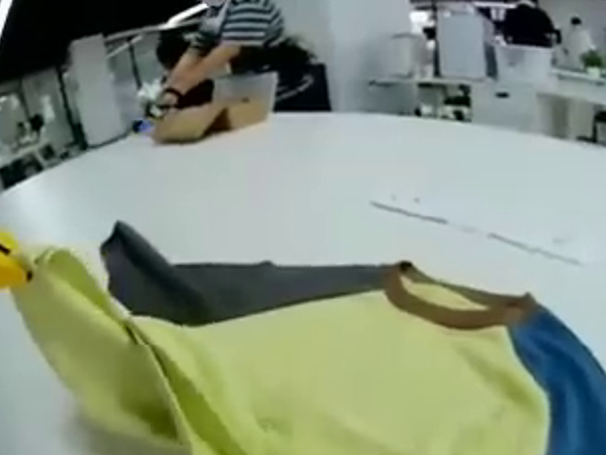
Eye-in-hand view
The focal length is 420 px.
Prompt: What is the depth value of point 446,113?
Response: 277.7 cm

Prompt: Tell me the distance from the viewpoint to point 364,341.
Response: 31.4 cm

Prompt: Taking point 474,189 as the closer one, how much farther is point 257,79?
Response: 97.2 cm

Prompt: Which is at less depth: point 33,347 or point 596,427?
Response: Point 596,427

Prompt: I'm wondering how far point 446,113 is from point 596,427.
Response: 285.5 cm

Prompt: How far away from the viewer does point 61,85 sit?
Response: 483.8 cm

